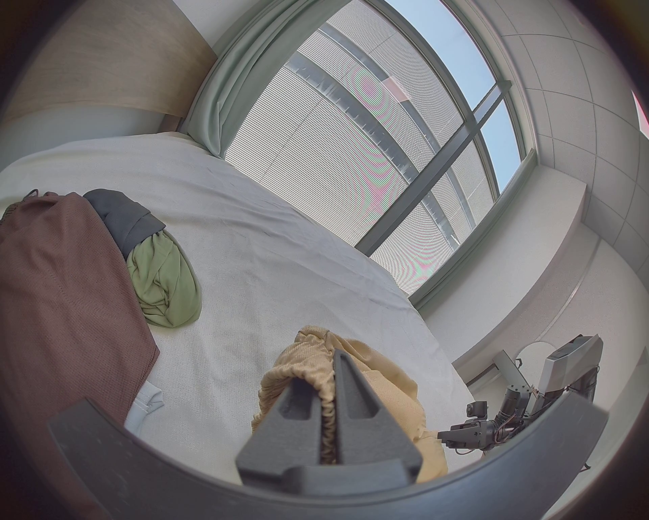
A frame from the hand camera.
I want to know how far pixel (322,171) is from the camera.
112.6 cm.

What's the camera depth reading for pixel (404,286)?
187.2 cm.

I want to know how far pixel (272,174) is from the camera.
104.7 cm.

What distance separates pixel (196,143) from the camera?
68.6 cm.

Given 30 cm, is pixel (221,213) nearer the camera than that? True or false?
False.

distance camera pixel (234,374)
18.4 cm.

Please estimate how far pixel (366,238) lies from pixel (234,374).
147.4 cm.

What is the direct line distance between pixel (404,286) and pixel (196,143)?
217.2 cm.

